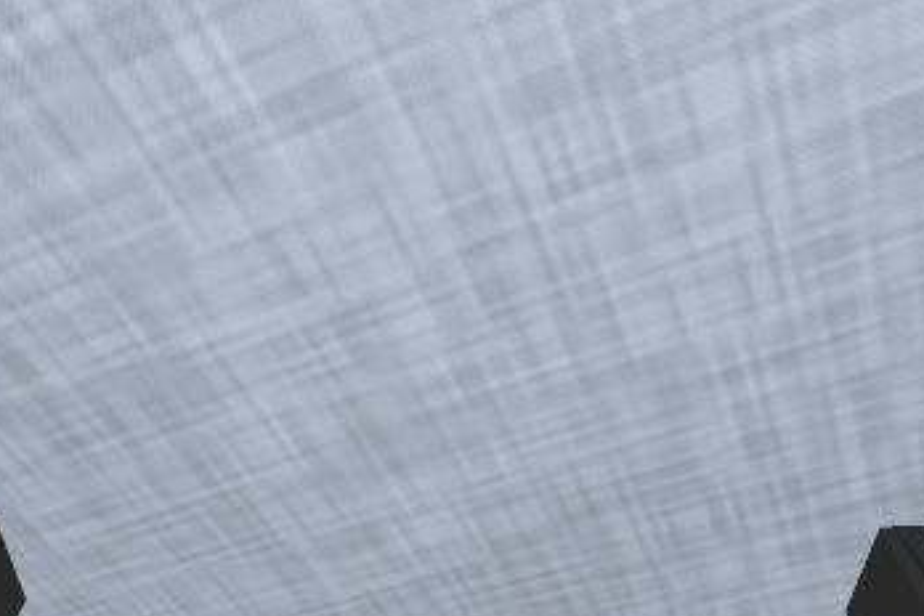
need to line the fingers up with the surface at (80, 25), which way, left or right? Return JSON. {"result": "left"}
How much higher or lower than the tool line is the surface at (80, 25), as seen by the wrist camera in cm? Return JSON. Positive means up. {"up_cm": 5.6}
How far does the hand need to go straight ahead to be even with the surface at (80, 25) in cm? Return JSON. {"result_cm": 0.9}
